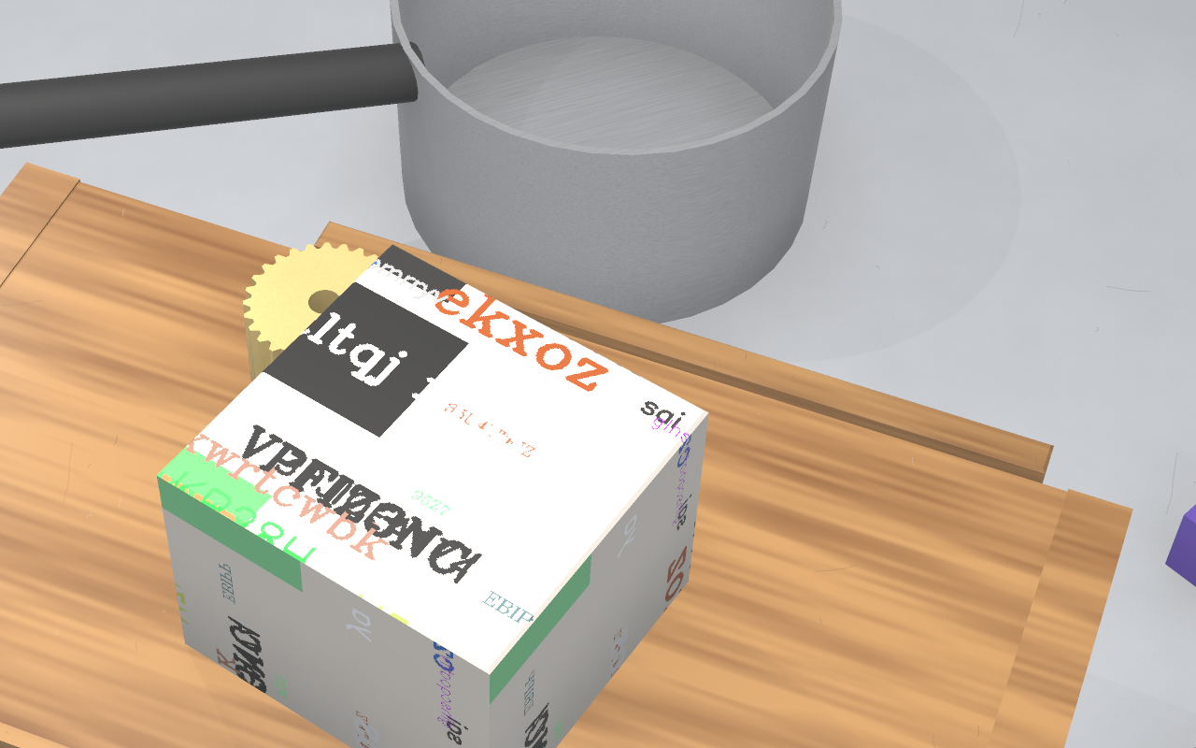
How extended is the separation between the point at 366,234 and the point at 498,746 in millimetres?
336

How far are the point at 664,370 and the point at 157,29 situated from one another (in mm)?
490

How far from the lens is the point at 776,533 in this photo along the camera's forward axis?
0.549 meters

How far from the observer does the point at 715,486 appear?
0.557 meters

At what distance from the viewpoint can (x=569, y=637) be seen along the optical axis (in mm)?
480

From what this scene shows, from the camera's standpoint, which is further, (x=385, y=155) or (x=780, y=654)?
(x=385, y=155)

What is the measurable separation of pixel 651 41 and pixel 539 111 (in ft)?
0.214

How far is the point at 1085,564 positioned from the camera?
0.546 metres

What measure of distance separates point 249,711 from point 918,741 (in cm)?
14.6

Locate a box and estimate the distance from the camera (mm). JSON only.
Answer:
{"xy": [434, 519], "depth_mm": 470}

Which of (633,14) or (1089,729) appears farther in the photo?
(633,14)

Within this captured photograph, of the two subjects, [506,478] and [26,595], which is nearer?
[506,478]

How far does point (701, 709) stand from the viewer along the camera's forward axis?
1.696 feet

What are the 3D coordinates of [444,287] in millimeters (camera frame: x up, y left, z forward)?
(19, 33, 510)

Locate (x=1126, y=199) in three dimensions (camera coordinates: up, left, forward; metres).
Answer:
(0.071, -0.215, 0.958)

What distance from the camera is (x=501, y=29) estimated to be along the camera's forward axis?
0.983 metres

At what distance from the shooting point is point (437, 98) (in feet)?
2.785

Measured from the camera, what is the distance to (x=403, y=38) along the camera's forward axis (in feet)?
2.830
